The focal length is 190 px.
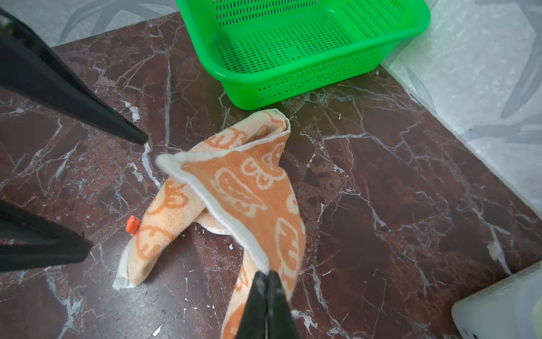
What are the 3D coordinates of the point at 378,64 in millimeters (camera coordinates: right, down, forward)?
(218, -189, 364)

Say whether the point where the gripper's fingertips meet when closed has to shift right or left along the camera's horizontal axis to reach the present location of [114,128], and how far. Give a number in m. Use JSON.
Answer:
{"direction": "left", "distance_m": 0.069}

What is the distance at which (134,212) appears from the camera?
263 mm

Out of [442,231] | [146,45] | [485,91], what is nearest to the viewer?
[442,231]

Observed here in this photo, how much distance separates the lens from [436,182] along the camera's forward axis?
29.9cm

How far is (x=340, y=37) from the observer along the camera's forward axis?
41.5cm

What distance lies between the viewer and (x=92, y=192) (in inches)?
10.65

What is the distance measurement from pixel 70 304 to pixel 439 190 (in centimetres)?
51.4

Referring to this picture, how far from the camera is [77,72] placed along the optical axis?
0.353 metres

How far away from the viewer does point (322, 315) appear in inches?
8.95

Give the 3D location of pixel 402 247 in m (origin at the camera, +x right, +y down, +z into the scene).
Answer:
(0.189, 0.099, 0.260)

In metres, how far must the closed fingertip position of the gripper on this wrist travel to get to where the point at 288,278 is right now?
0.027

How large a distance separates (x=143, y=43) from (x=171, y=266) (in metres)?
0.407

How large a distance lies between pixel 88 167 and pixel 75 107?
0.904ft

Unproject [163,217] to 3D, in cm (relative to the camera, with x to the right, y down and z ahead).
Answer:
(-11.3, 5.0, 21.6)

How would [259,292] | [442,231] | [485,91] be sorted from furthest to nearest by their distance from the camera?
1. [485,91]
2. [442,231]
3. [259,292]

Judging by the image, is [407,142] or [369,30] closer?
[407,142]

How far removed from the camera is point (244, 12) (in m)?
0.393

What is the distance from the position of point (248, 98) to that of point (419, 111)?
31.6 cm

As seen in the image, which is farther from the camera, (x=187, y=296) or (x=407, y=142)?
(x=407, y=142)

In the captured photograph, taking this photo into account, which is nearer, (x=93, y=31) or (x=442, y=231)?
(x=442, y=231)

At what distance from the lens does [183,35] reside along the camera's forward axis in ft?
1.321

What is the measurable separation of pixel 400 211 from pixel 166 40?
520mm

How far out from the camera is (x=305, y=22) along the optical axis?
428mm

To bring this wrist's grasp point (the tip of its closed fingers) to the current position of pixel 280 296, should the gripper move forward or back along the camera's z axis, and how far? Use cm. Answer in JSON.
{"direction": "back", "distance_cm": 2.0}

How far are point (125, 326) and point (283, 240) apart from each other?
22.8 cm

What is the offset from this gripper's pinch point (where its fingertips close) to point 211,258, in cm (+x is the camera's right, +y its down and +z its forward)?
(-6.6, 5.5, 15.1)
